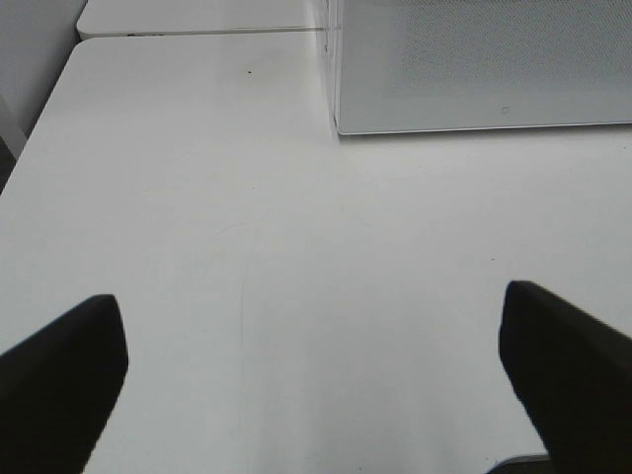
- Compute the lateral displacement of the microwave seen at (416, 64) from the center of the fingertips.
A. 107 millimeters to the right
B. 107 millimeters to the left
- A
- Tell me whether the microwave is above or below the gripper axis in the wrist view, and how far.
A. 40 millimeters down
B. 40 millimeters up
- B
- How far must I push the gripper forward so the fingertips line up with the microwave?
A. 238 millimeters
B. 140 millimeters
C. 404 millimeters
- C
